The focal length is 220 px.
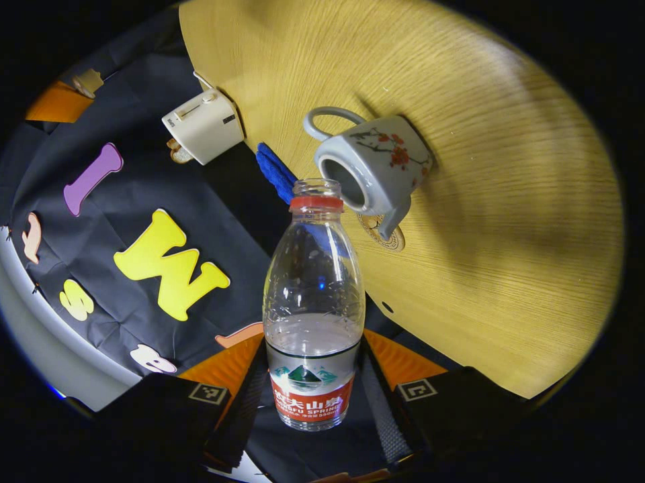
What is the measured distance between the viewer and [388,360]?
0.294 feet

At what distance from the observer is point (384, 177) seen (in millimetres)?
130

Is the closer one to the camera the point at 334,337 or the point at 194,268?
the point at 334,337

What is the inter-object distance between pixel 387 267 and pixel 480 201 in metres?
0.289

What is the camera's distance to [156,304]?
548 mm

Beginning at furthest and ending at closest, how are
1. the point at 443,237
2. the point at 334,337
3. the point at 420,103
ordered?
1. the point at 443,237
2. the point at 420,103
3. the point at 334,337

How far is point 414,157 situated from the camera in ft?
0.459

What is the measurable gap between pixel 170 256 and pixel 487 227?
73.5 cm

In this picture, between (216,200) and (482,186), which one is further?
(216,200)

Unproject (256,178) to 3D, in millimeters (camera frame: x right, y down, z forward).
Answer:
(-197, -217, 590)

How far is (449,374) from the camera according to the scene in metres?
0.062

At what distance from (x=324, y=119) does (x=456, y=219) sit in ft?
0.681

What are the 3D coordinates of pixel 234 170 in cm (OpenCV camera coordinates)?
(-26.2, -24.2, 56.4)

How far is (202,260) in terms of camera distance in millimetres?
572

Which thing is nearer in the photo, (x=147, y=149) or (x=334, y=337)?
(x=334, y=337)

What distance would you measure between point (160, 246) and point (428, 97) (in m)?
0.729

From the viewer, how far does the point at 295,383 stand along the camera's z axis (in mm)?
87

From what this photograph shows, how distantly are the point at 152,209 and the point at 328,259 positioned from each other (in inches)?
26.36

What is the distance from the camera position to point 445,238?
0.220 metres

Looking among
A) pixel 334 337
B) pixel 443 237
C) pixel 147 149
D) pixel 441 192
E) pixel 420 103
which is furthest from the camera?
pixel 147 149

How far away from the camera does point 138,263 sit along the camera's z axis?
50.5cm

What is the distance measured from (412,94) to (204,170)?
60.1cm

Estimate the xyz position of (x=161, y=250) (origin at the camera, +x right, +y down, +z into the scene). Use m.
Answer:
(-0.501, 0.031, 0.526)
